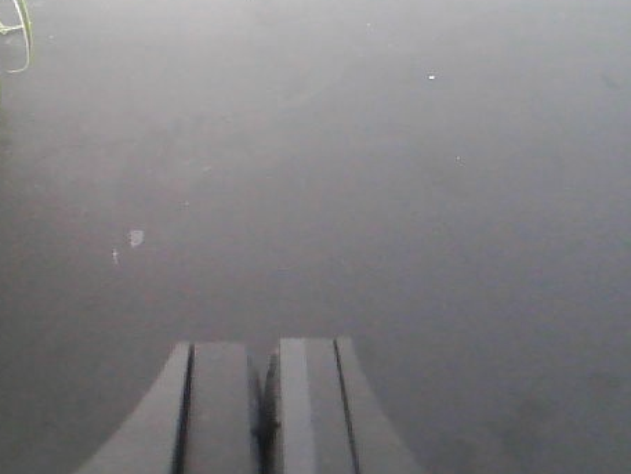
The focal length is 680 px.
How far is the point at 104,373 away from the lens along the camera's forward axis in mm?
289

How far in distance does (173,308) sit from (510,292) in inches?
6.40

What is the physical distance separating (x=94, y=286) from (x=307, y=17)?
0.395 metres

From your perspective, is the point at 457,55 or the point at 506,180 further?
the point at 457,55

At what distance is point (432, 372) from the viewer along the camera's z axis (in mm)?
298

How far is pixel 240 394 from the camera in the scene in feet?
0.339

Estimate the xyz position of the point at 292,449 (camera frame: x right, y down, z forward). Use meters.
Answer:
(-0.003, 0.028, 0.090)

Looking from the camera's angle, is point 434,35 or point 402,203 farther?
point 434,35

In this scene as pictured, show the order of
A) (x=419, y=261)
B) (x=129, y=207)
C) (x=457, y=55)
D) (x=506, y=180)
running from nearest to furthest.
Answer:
(x=419, y=261), (x=129, y=207), (x=506, y=180), (x=457, y=55)

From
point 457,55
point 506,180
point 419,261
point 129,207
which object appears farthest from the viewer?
point 457,55

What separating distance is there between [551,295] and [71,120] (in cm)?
33.2

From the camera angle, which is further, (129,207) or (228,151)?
(228,151)

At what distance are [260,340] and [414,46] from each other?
0.362m

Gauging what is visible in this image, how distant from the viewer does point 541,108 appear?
19.50 inches

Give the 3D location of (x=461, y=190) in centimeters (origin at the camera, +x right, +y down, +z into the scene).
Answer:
(8.6, -2.8, 41.1)

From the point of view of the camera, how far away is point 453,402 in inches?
11.20

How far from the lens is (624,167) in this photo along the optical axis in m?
0.432

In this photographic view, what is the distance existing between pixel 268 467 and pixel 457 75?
488 mm

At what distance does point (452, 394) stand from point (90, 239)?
0.667 feet

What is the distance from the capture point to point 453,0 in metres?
0.674

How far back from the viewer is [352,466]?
0.087m

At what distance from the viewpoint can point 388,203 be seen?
397 mm

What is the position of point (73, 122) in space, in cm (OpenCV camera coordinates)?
(-17.0, -8.1, 46.9)
